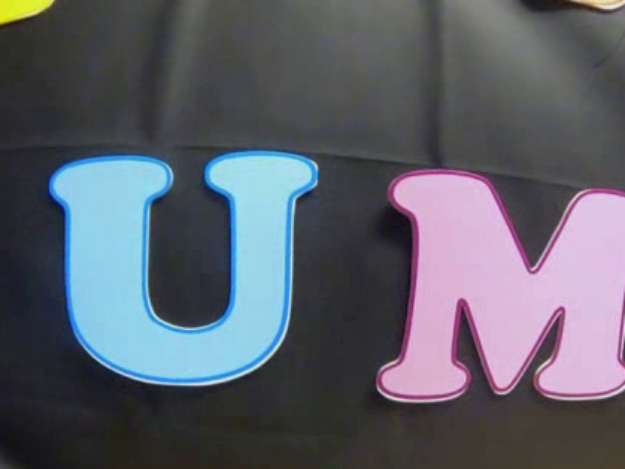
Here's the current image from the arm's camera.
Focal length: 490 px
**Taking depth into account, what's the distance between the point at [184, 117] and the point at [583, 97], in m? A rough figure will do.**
0.53 metres

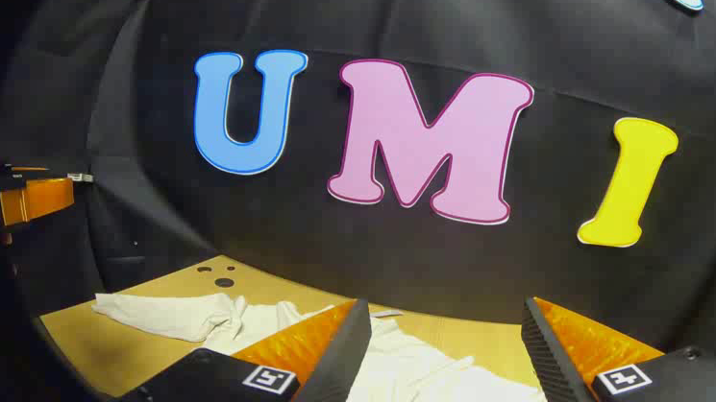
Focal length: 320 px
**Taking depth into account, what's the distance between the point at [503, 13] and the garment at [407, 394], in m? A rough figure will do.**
0.77 metres

